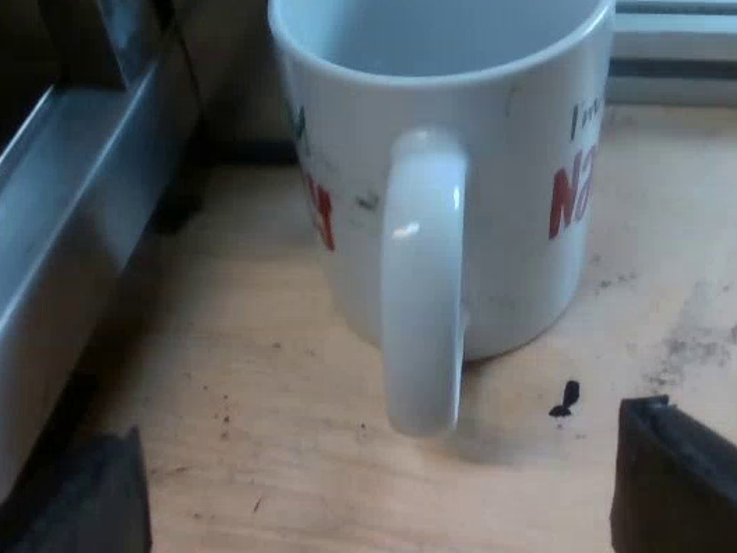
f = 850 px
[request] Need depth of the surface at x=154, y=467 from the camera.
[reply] approx. 22.9 centimeters
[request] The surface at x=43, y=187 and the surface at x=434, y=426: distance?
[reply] approx. 12.4 centimeters
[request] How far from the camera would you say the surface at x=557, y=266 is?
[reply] approx. 23.0 centimeters
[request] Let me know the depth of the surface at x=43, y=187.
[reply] approx. 23.2 centimeters
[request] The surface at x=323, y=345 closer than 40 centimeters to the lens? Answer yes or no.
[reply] yes
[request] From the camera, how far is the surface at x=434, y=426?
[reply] approx. 19.5 centimeters
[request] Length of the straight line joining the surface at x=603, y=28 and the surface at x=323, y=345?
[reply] approx. 11.7 centimeters
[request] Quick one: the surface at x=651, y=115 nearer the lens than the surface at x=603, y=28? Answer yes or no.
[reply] no
